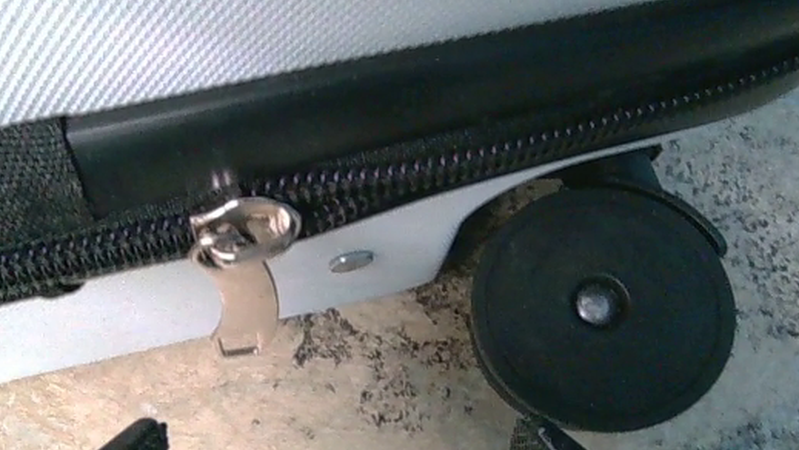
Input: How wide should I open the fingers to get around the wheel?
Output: 5.9 cm
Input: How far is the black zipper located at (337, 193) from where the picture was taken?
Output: 8.1 cm
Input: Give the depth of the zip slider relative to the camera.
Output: 8.0 cm
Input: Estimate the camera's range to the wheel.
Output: 13.8 cm
